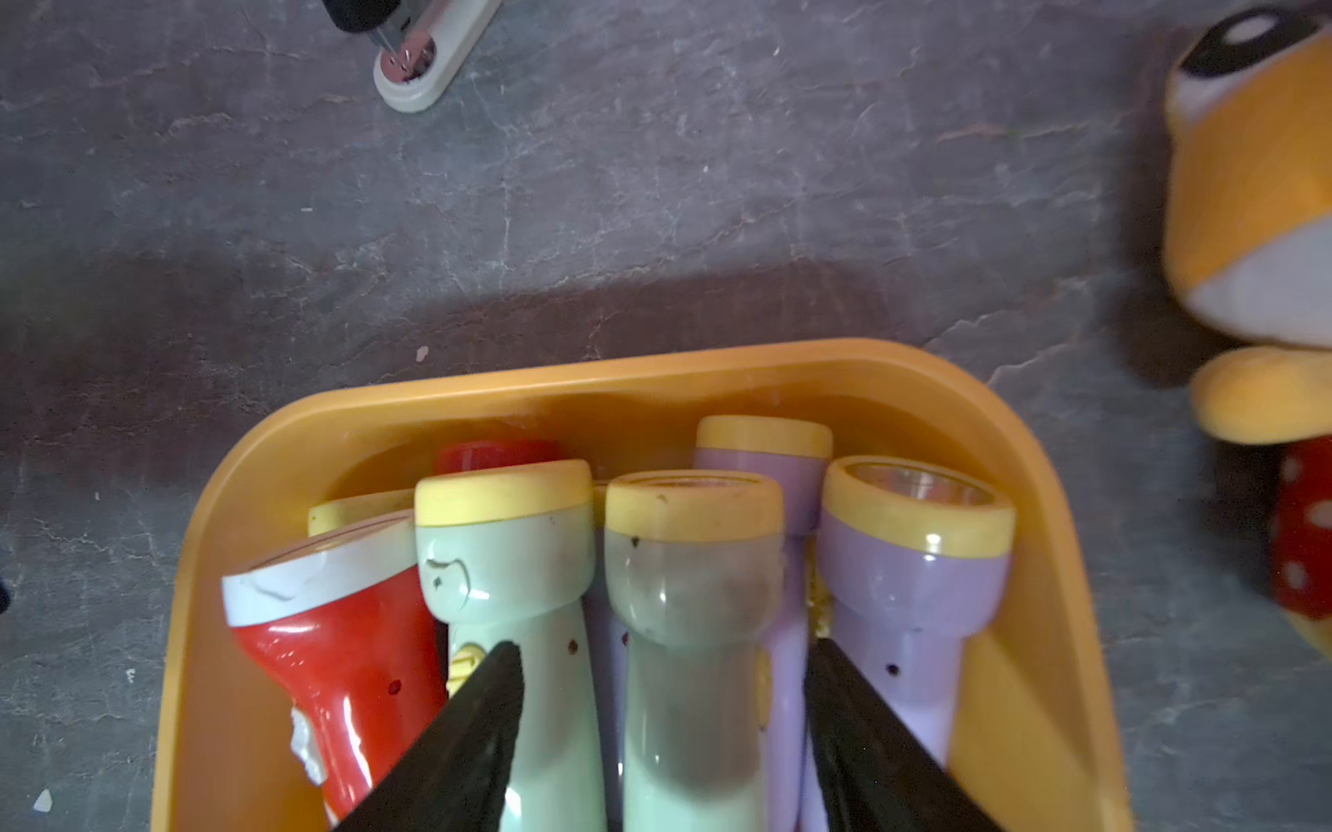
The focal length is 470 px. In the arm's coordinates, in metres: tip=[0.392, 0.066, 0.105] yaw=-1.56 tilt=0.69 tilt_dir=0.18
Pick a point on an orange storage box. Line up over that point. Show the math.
Orange storage box: pixel (1038, 758)
Where the gripper would land: (666, 659)
Gap right in the picture ≈ 0.090 m
Gap up in the picture ≈ -0.025 m
Picture right, in the arm's axes = (cos(yaw), sin(yaw)) = (cos(-1.56), sin(-1.56)) = (0.011, -1.000)
Picture up, in the arm's axes = (-sin(yaw), cos(yaw)) = (1.000, 0.011)
Move = gap right × picture right + gap up × picture up = 0.090 × (0.011, -1.000) + (-0.025) × (1.000, 0.011) = (-0.024, -0.090) m
New position = tip + move = (0.392, 0.066) + (-0.024, -0.090) = (0.368, -0.024) m
Length of the move = √((-0.024)² + (-0.090)²) = 0.093 m
Already lined up (within 0.02 m)? 0.093 ≥ 0.02, so no
